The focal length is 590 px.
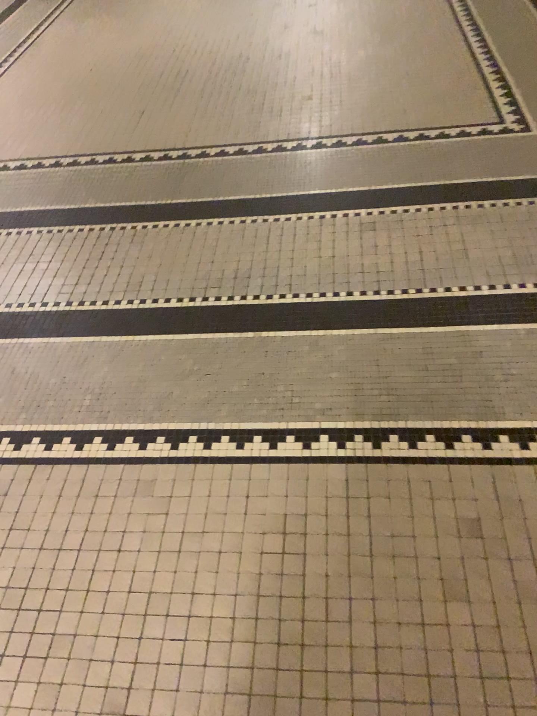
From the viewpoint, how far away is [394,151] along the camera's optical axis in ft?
7.65

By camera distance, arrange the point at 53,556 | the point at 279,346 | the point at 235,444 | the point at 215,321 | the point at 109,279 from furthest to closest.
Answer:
the point at 109,279
the point at 215,321
the point at 279,346
the point at 235,444
the point at 53,556

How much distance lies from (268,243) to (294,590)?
1164 millimetres

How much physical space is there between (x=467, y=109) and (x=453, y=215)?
0.82m

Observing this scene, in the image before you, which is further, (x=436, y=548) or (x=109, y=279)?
(x=109, y=279)

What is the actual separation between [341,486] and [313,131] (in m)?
1.74

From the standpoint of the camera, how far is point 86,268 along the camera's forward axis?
2016mm

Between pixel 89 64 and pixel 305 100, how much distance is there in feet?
4.86

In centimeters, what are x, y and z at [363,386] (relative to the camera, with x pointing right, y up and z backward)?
(24, -9, -150)

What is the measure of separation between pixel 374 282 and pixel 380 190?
518mm

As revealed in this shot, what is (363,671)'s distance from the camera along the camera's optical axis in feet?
3.43

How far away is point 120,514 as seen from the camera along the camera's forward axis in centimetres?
133

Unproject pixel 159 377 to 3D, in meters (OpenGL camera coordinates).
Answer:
(-0.29, -0.07, -1.60)

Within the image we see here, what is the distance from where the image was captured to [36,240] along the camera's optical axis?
86.6 inches

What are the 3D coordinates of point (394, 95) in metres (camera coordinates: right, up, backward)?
(0.57, 1.15, -2.68)

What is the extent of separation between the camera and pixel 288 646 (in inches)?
42.9

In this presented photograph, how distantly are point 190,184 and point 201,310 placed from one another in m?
0.75

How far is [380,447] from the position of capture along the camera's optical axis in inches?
53.7

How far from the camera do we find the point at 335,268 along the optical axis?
1.85 meters

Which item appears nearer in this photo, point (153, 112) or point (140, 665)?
point (140, 665)

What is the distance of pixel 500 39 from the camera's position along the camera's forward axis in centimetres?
297

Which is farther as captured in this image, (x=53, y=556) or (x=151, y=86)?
(x=151, y=86)

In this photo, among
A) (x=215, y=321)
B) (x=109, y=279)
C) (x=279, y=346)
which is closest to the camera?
(x=279, y=346)
